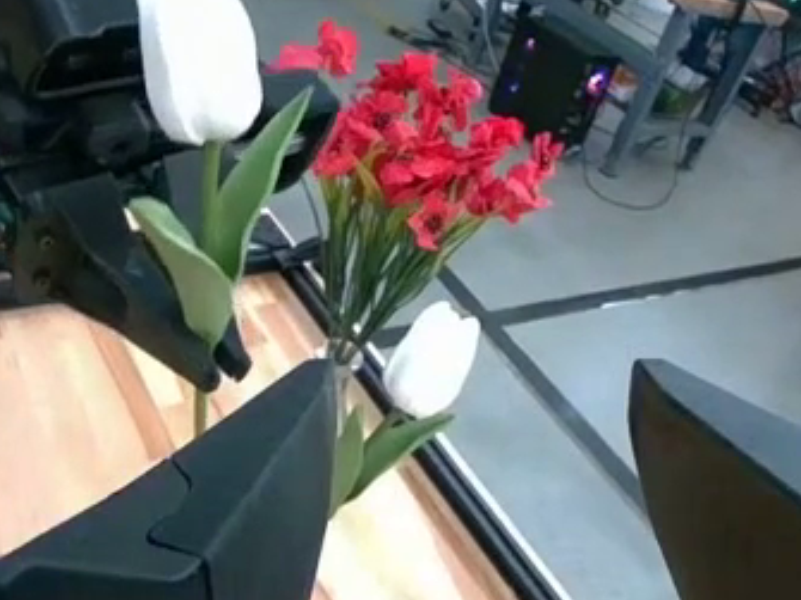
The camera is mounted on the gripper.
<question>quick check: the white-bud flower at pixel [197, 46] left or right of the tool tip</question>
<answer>left</answer>
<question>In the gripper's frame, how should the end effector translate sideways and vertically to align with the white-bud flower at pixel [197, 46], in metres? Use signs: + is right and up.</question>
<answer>(-0.067, 0.040)</answer>
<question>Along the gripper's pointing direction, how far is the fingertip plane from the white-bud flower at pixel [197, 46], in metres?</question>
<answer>0.097</answer>
